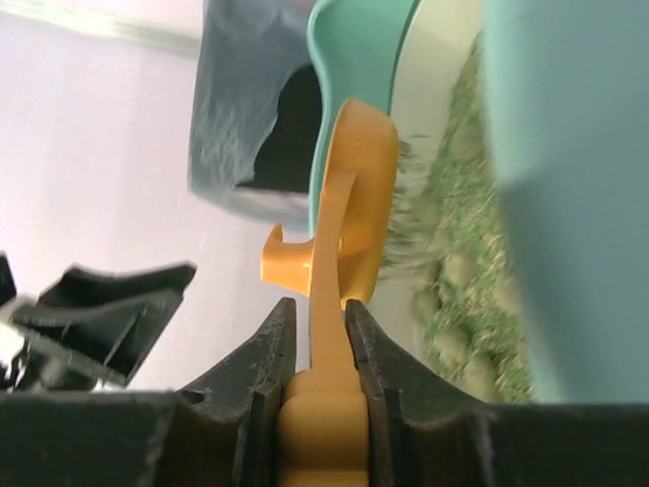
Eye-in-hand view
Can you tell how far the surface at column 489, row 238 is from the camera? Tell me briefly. Looks like 35.3 cm.
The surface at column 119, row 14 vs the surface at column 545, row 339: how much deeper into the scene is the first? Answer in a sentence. It's 74.9 cm deeper.
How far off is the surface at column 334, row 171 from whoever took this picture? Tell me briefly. About 17.4 cm from the camera.
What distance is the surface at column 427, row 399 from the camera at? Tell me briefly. Maybe 7.1 cm.
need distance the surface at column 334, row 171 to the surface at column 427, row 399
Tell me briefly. About 11.6 cm.
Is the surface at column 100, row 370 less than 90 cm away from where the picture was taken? yes
